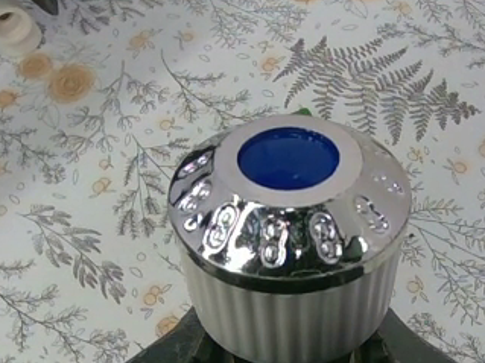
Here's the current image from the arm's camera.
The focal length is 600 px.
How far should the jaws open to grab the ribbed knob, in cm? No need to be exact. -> 3 centimetres.
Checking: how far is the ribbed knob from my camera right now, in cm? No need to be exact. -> 8 centimetres.
